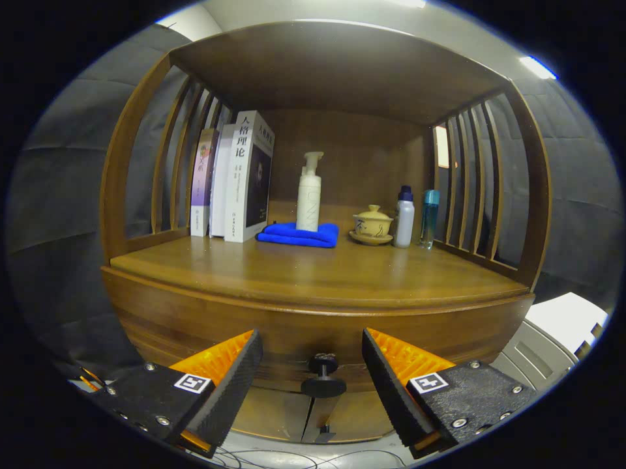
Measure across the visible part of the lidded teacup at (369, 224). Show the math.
Physical span: about 7.2 cm
Endpoints: (354, 224), (391, 225)
Span in the image = sqrt((391 - 354)^2 + (225 - 224)^2) = 37 px
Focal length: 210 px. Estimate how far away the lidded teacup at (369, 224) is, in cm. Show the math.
Depth = focal length * physical span / span in the image = 210 * 7.2 / 37 = 40.9 cm
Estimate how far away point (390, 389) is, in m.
0.072
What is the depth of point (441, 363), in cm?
7.8
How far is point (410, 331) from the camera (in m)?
0.161
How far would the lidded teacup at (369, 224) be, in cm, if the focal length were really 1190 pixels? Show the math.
Depth = focal length * physical span / span in the image = 1190 * 7.2 / 37 = 231.6 cm
